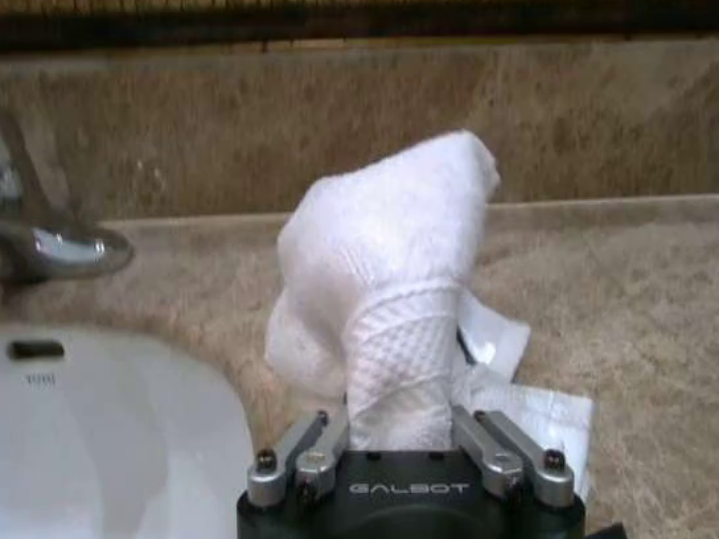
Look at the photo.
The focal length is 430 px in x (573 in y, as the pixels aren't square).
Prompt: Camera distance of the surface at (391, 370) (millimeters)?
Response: roughly 163 mm

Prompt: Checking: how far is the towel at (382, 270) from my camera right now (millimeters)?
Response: roughly 171 mm

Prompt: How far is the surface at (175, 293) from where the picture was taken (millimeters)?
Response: roughly 357 mm

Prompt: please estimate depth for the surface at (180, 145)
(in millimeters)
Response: roughly 414 mm

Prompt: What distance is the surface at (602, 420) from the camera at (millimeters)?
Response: roughly 238 mm

